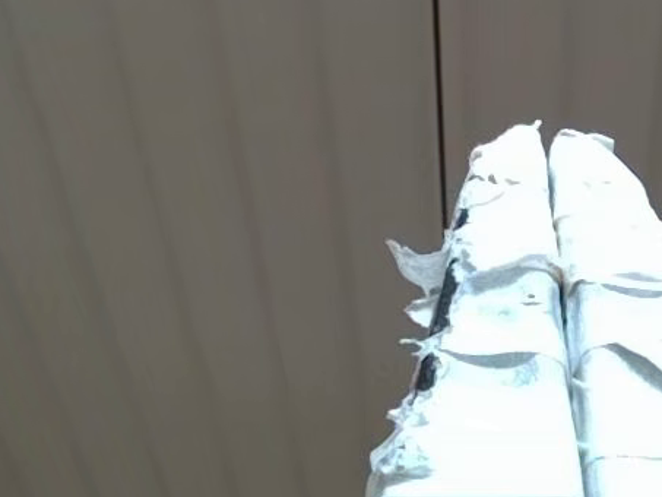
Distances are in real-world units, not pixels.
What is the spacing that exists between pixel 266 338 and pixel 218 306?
34mm

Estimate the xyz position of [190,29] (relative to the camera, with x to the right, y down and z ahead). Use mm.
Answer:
(-60, -96, 431)

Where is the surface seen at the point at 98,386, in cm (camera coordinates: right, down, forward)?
(-13.4, 8.1, 59.0)

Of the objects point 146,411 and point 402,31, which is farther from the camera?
point 146,411

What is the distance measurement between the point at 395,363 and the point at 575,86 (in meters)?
0.21

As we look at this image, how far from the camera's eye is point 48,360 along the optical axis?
577 millimetres

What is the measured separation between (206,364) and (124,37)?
21.0 cm

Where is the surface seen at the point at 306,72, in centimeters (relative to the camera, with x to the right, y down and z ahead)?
(-1.0, -8.1, 44.0)

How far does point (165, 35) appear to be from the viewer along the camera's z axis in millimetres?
434

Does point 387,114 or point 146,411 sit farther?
point 146,411

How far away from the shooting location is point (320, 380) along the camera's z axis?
0.57 m

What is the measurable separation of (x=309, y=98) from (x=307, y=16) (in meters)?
0.04

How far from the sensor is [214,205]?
0.49 meters

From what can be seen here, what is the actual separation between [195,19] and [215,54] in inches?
0.73

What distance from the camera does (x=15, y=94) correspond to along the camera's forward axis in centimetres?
46.1

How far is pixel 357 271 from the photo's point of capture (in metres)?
0.52

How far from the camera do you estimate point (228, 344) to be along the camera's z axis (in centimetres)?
55.8

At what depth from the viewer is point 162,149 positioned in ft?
1.56

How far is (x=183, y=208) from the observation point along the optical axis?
19.55 inches

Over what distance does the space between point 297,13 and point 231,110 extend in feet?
0.20
